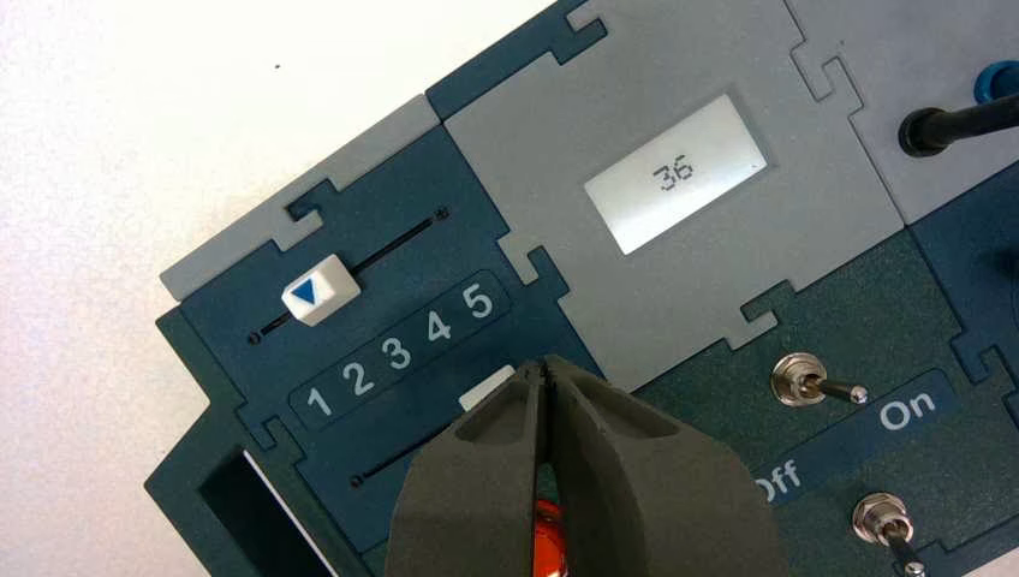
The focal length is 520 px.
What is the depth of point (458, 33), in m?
0.23
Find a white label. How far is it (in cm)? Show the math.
Pixel: (702, 156)
Endpoints: (603, 219), (747, 129)
Size in the image = sqrt((747 - 603)^2 + (219 - 129)^2) = 170 px
True size ≈ 4.9 cm
Distance = focal length * true size / size in the image = 520 * 4.9 / 170 = 15.0 cm
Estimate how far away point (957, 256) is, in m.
0.15
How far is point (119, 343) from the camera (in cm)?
25.5
